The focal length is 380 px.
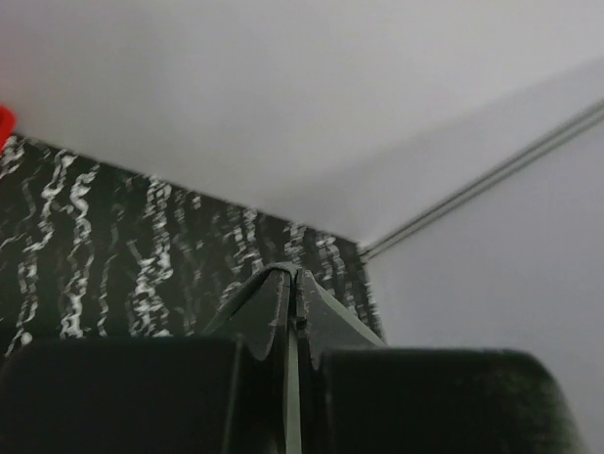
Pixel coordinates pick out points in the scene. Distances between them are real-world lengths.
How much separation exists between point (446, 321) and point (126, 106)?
827mm

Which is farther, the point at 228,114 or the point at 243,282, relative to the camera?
the point at 243,282

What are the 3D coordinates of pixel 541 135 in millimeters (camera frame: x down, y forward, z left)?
(-199, 825, -522)

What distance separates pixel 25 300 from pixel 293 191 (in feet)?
1.75

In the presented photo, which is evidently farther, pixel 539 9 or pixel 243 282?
pixel 243 282

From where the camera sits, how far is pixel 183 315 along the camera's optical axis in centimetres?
64.2

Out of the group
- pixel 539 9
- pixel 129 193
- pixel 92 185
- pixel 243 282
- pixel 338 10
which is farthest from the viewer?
pixel 243 282

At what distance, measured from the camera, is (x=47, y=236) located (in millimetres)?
563

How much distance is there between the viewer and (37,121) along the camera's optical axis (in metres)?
0.60

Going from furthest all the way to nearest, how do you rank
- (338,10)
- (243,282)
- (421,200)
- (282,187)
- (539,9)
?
(421,200), (282,187), (243,282), (539,9), (338,10)

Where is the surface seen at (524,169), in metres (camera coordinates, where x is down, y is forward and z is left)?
(-0.131, 0.872, -0.511)

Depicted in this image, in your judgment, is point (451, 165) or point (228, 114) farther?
point (451, 165)

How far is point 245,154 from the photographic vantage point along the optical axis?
736 mm

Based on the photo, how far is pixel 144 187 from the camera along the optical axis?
28.43 inches

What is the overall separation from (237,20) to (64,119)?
1.068ft

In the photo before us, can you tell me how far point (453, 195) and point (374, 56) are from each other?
19.67 inches

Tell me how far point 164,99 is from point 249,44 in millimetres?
164

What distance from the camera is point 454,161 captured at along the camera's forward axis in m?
0.86

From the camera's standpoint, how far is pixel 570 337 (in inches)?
28.86

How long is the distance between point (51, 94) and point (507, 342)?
0.96 metres

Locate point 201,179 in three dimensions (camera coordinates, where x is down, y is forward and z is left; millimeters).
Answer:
(-97, 782, 206)

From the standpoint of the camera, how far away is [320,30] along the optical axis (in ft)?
1.78

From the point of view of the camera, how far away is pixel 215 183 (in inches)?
31.39
